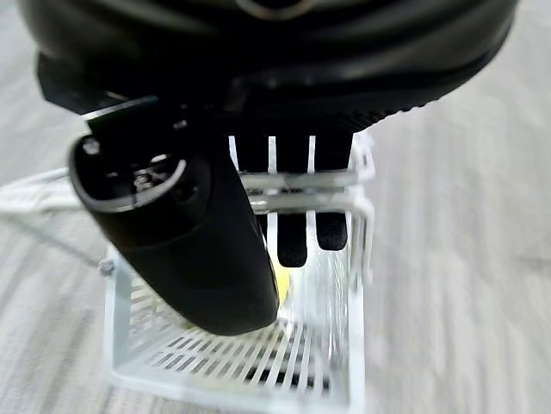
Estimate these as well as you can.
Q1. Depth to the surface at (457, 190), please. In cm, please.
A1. 73.0

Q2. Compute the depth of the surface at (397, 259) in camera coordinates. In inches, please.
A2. 25.4

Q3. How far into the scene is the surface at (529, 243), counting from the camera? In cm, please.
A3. 65.5

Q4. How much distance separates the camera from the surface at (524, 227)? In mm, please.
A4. 674

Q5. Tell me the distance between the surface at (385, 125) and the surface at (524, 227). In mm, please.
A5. 468

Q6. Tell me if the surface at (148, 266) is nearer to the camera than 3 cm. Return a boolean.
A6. False

